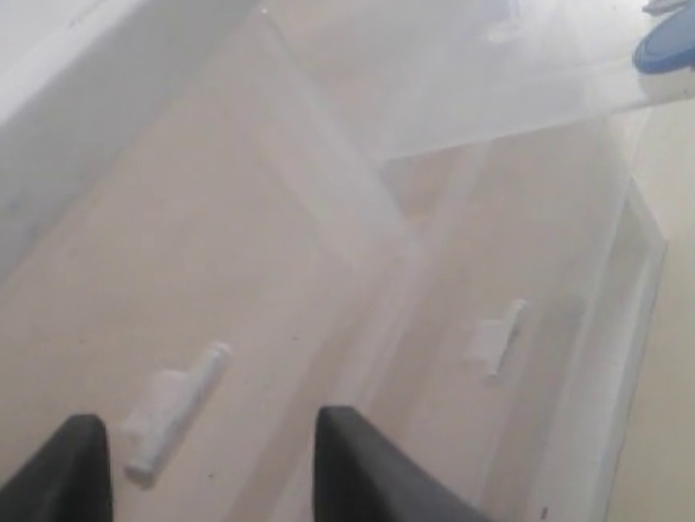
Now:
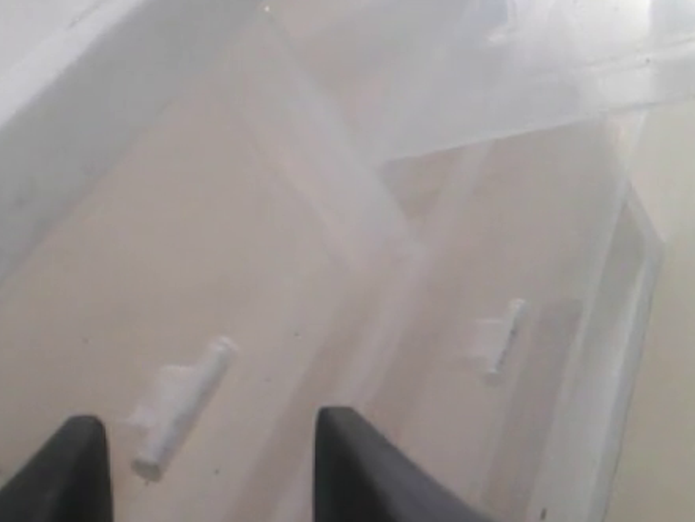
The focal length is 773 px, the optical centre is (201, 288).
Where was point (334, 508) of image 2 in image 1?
on the gripper
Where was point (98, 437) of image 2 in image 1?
on the gripper
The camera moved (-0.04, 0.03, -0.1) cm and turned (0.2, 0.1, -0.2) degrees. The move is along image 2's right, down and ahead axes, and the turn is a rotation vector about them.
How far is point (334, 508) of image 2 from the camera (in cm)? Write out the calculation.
In image 1: it moves with the camera, so can't triangulate
Depth ≈ 10.2 cm
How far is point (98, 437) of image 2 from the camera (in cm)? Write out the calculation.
In image 1: it moves with the camera, so can't triangulate
Depth ≈ 11.1 cm
